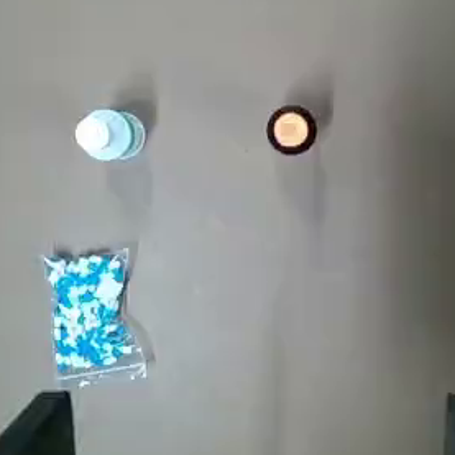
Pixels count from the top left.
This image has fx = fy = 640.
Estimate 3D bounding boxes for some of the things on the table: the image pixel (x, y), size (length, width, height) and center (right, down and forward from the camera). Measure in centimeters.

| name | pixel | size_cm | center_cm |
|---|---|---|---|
| small white bottle | [105, 135] | [4.2, 3.6, 10.1] | [-10.2, -8.6, 60.1] |

